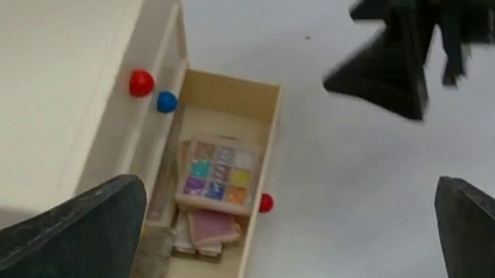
> If the blue knob at pixel [169, 102] were nudged toward the picture's centre line, which way would it travel, right or left?
Right.
> Would a gripper entering from the right border of the photo reach the red knob at pixel [141, 82] sooner than one entering from the left border?
No.
